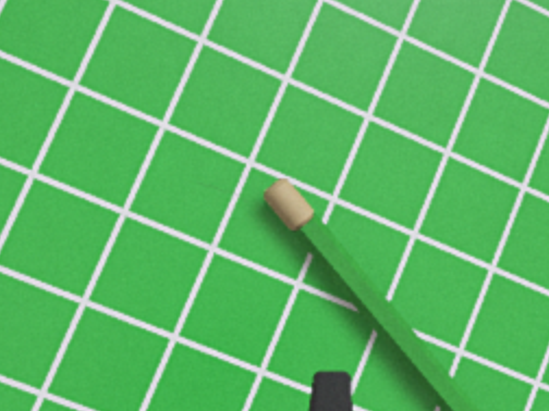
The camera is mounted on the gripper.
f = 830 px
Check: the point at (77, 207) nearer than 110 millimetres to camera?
No
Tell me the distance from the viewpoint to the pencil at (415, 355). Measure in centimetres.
Seen from the camera, the pencil at (415, 355) lies at a depth of 20.2 centimetres.
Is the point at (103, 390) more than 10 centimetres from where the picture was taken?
Yes
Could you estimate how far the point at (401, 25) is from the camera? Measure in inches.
In camera coordinates, the point at (401, 25) has a depth of 8.1 inches.
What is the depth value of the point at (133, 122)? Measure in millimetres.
The point at (133, 122) appears at a camera distance of 198 millimetres.
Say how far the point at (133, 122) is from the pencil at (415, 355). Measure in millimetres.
As the crow flies, the point at (133, 122) to the pencil at (415, 355) is 88 millimetres.
